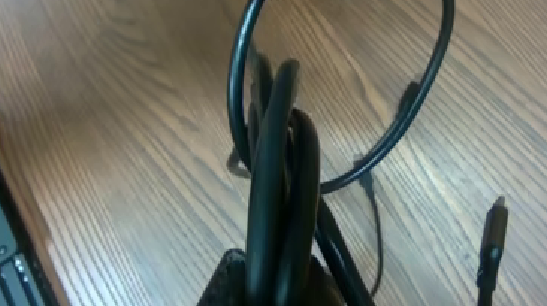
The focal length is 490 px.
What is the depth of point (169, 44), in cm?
50.8
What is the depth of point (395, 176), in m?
0.437
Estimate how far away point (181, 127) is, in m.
0.484
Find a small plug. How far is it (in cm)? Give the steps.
Position in the image: (495, 223)
Edge pixels: (485, 289), (500, 196)
Span in the image = sqrt((500 - 485)^2 + (289 - 196)^2) = 94 px
Physical span: about 7.8 cm
Depth = focal length * physical span / span in the image = 490 * 7.8 / 94 = 40.7 cm
